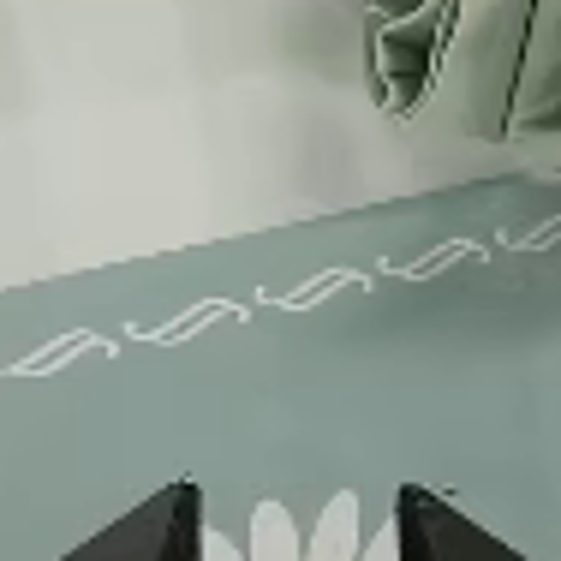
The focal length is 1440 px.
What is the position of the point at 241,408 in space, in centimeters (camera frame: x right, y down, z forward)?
(-1.0, 3.3, 36.7)

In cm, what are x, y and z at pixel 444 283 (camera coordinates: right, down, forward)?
(4.4, 0.1, 38.0)

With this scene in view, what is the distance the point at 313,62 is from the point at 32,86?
2.74 inches

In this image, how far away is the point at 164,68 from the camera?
1.130 ft

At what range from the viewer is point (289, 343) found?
36.8 cm

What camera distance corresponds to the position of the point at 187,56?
0.346m

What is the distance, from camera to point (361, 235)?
1.212ft

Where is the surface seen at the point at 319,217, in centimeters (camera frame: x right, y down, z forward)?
(1.0, -1.6, 36.5)

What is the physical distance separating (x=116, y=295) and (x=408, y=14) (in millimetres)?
101

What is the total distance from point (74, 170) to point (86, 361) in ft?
0.153

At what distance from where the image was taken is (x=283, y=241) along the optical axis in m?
0.363

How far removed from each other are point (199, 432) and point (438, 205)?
8.6cm

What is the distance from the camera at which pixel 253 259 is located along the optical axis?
361 millimetres

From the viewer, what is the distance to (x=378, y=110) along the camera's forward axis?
36.5 centimetres

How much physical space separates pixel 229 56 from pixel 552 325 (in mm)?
118

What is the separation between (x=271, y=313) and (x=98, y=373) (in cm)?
4.6

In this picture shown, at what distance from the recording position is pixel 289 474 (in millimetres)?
375

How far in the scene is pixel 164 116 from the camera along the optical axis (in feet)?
1.137
